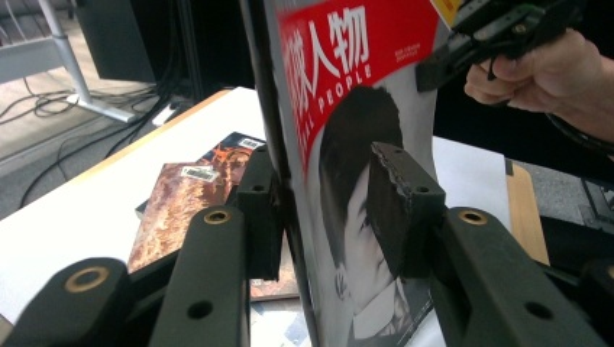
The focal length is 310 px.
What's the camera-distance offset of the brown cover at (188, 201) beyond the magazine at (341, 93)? Along the optical axis, the brown cover at (188, 201) is offset behind the magazine at (341, 93) by 18.5cm.
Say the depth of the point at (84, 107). The distance from the camera to the point at (84, 107) is 183.5cm.
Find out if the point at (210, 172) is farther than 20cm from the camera yes
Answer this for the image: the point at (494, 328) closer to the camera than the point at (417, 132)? yes
